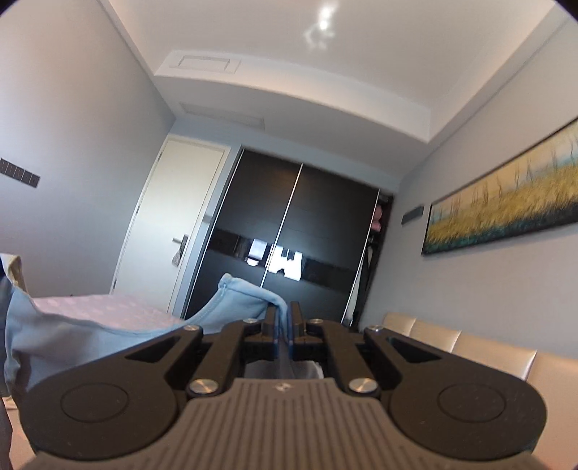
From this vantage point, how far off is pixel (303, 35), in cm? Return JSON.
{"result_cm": 160.3}
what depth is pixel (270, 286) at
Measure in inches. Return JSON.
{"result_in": 107.3}
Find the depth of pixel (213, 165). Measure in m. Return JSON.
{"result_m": 2.828}
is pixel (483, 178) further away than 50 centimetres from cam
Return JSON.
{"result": true}
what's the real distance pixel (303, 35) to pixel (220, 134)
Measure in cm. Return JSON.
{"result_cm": 157.1}
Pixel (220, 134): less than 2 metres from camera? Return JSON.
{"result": false}
